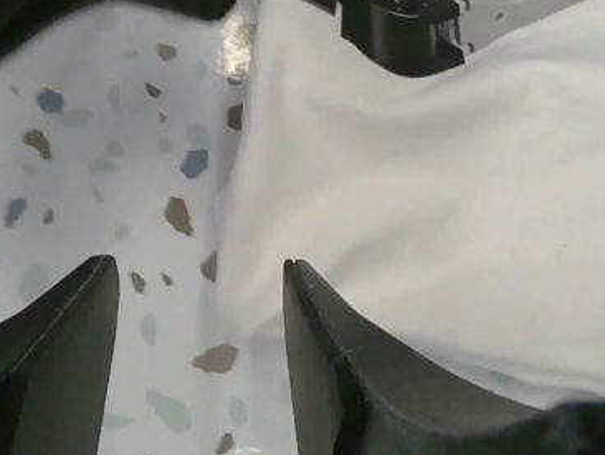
Question: What forward distance along the tool axis separates the fingertips from the cloth @ <500, 205>? A rough figure will do. Use a full sentence.
Answer: Along where the gripper points, the separation between its tips and the cloth @ <500, 205> is 7 centimetres.

Question: How much left-right adjustment before the fingers are lined up with the cloth @ <500, 205>? A rough figure will do. Use a full sentence.
Answer: Centering the tool tip on the cloth @ <500, 205> calls for a sideways translation of 11 centimetres to the right.

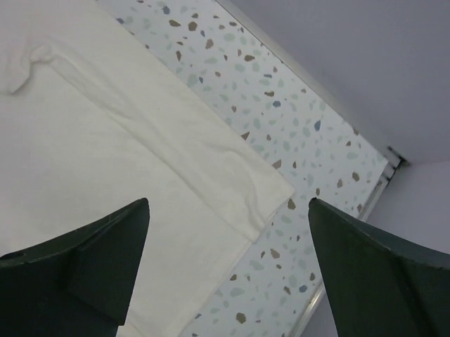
Question: What forward distance along the tool axis separates the fingertips from the cloth @ <103, 131>? A rough figure will do. Use a full sentence.
Answer: Along where the gripper points, the separation between its tips and the cloth @ <103, 131> is 23 centimetres.

Question: How much left-right adjustment before the fingers are lined up with the cloth @ <103, 131>? A rough figure will do. Use a full sentence.
Answer: Centering the tool tip on the cloth @ <103, 131> calls for a sideways translation of 19 centimetres to the left.

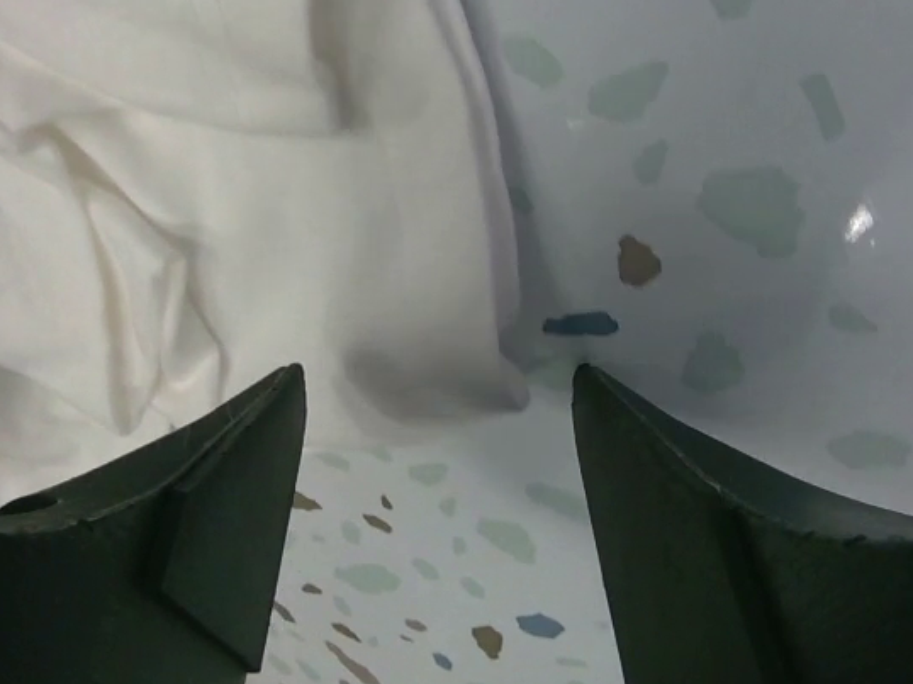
Question: What forward distance along the tool axis separates the fingertips from the cloth @ <196, 148>? A rough figure will do. Use a full sentence.
Answer: Along where the gripper points, the separation between its tips and the cloth @ <196, 148> is 5 centimetres.

Question: How much left-right adjustment before the fingers are lined up with the cloth @ <196, 148>? A rough figure will do. Use a full sentence.
Answer: Centering the tool tip on the cloth @ <196, 148> calls for a sideways translation of 6 centimetres to the left.

